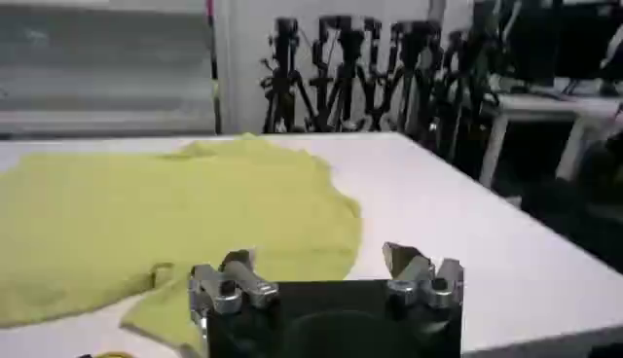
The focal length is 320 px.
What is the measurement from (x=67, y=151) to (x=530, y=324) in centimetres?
66.1

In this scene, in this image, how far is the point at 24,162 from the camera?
0.48 metres

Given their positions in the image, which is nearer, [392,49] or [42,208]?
[42,208]

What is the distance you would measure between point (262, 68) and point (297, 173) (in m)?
1.23

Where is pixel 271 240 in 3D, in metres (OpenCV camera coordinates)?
(-0.045, 0.056, 0.326)

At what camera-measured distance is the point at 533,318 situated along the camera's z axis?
0.810 ft

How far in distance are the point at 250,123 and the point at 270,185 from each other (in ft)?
4.22

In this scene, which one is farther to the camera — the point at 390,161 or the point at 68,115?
the point at 68,115

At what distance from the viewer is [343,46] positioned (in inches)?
49.85

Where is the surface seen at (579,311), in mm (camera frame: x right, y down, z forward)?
(210, 100, 253)

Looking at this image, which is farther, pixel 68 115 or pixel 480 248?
pixel 68 115

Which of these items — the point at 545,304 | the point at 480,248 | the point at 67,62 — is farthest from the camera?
the point at 67,62

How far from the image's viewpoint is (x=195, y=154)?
524mm

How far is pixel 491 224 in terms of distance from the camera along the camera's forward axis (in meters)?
0.36

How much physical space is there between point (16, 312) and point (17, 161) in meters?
0.36

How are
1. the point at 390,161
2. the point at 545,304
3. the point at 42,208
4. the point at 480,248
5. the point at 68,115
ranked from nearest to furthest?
the point at 545,304 < the point at 480,248 < the point at 42,208 < the point at 390,161 < the point at 68,115

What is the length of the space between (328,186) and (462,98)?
3.801ft

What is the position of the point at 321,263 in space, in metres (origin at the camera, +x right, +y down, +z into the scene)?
(0.006, 0.072, 0.299)

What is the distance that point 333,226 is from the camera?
35.1 cm

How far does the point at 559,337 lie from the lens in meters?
0.23

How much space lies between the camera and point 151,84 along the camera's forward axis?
1330 mm

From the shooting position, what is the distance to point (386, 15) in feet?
5.19

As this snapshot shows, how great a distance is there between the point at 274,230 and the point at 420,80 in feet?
3.92
